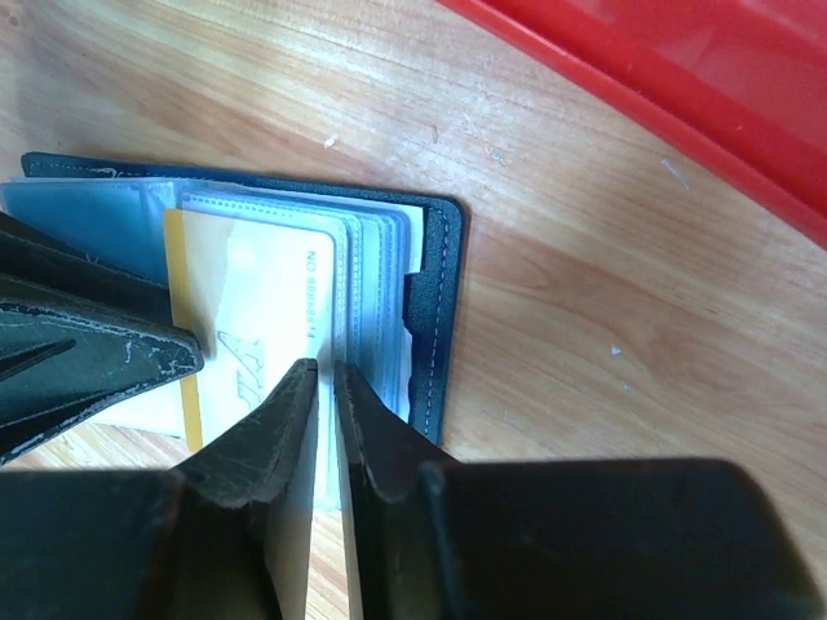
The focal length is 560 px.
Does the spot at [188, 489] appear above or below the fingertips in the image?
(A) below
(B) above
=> A
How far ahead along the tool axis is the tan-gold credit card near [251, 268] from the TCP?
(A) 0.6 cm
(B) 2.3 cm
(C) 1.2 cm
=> B
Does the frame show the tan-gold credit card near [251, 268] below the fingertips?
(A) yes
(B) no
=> B
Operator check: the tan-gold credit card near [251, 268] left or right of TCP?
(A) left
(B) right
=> A
